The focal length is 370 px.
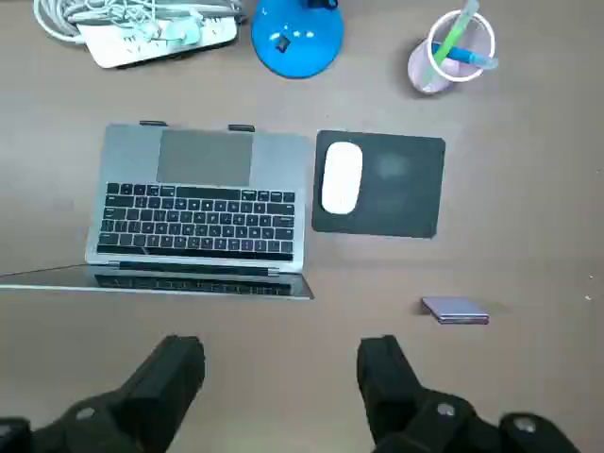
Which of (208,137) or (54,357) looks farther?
(54,357)

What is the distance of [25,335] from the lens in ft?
2.03

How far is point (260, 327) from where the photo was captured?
2.054 feet

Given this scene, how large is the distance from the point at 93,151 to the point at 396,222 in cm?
50.3

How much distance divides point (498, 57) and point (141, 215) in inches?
23.69

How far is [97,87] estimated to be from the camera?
1.856ft

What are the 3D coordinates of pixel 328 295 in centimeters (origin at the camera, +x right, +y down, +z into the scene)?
(4.1, 11.1, 62.1)

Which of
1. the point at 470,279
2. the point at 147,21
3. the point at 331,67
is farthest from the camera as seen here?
the point at 470,279

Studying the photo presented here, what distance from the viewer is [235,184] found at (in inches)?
21.24

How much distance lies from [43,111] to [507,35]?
0.74 meters

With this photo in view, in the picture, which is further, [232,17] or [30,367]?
[30,367]

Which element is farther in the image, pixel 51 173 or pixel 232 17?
pixel 51 173

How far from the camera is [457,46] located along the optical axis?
535 mm

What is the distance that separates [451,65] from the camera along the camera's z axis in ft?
1.83

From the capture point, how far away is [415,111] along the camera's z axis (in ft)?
1.91

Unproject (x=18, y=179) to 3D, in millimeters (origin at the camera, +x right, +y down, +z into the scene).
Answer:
(-461, -82, 582)

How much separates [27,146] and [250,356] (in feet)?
1.63

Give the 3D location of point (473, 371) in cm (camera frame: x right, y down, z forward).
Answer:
(30.0, 25.2, 64.7)

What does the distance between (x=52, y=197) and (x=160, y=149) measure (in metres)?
0.21

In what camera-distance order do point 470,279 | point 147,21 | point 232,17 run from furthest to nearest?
point 470,279, point 232,17, point 147,21

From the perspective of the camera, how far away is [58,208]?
590 millimetres

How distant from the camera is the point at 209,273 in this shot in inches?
18.86

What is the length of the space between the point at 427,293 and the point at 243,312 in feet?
1.04
